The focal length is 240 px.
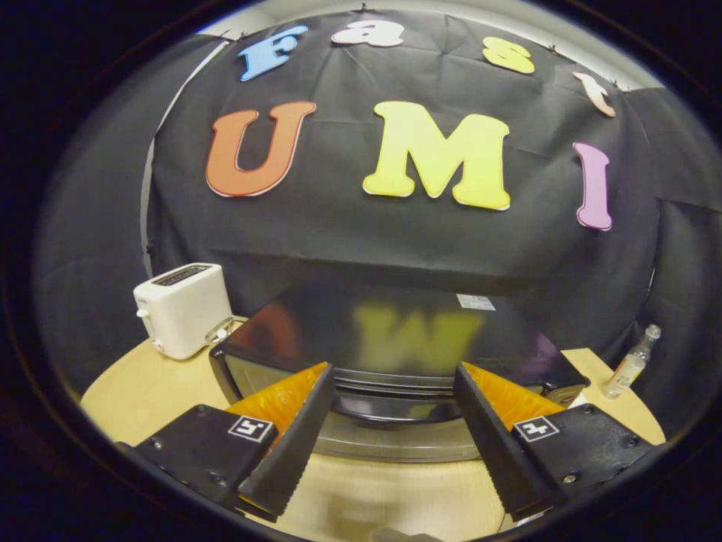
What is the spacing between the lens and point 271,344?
0.190 metres

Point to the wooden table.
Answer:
(149, 391)

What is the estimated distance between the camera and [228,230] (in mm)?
557

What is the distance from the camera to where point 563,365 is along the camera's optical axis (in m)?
0.142

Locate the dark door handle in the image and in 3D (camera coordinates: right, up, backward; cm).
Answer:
(393,410), at (1.8, -10.5, -13.3)

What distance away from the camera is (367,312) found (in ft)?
0.854

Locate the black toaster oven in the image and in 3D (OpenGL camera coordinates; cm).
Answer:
(389, 331), at (2.6, -6.5, -22.1)

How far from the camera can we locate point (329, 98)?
468 millimetres

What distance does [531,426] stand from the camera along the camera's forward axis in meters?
0.053

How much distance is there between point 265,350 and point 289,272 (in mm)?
400

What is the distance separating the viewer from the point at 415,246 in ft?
1.728

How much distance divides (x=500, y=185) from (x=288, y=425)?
0.616m

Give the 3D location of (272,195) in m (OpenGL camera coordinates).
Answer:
(-0.219, 0.206, -0.532)

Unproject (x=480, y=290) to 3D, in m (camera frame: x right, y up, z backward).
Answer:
(0.281, -0.055, -0.525)

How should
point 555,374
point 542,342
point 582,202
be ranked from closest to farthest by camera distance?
1. point 555,374
2. point 542,342
3. point 582,202

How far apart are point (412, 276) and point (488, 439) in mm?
479

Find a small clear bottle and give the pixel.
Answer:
(630, 365)

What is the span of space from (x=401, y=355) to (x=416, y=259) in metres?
0.376

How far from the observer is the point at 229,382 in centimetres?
17.0

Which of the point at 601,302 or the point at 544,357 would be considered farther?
the point at 601,302

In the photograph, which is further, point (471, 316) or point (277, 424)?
point (471, 316)

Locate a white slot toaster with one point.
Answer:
(178, 309)
